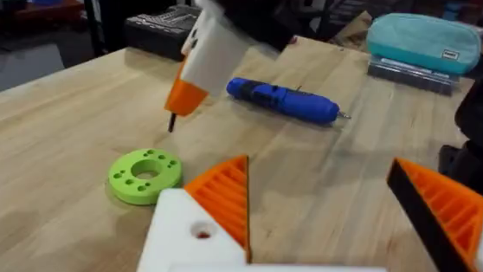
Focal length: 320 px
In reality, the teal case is twelve centimetres wide.
